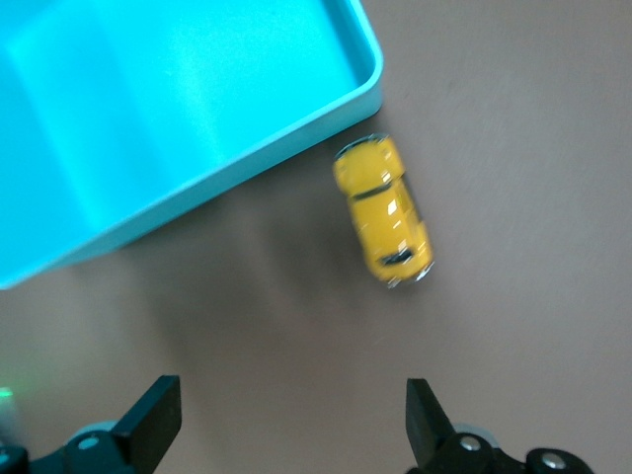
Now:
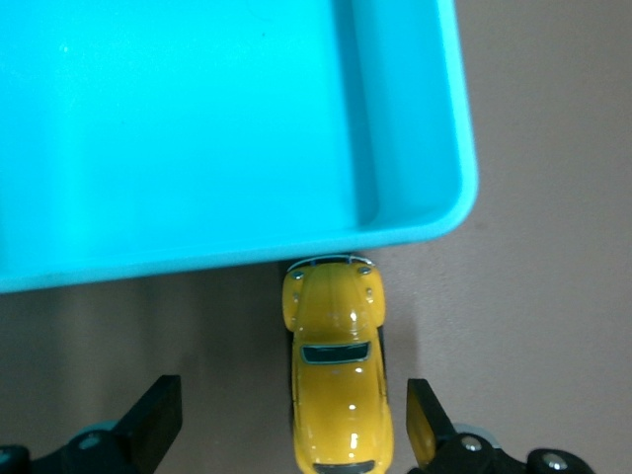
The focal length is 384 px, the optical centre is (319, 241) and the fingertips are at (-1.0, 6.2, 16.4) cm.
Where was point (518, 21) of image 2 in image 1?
out of view
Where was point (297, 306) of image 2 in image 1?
[345, 175]
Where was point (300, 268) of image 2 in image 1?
[342, 153]
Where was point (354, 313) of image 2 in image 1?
[379, 167]
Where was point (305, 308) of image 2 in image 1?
[349, 174]
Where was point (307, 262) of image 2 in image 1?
[346, 148]
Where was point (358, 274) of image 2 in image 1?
[376, 143]
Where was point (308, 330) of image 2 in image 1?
[353, 186]
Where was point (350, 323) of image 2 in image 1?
[378, 174]
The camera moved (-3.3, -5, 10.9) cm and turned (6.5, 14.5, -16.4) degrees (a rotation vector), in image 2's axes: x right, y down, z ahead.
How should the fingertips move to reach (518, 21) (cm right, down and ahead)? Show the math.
In image 1: out of view, so can't triangulate
Depth ≈ 18.1 cm
Right of the camera ≈ 9.5 cm
Down from the camera ≈ -10.5 cm
From the fingertips = (right, down, depth) - fingertips = (9.5, -10.5, 18.1) - (-1.0, 6.2, 16.4) = (10.5, -16.7, 1.7) cm
Would the fingertips close on that exact spot? no
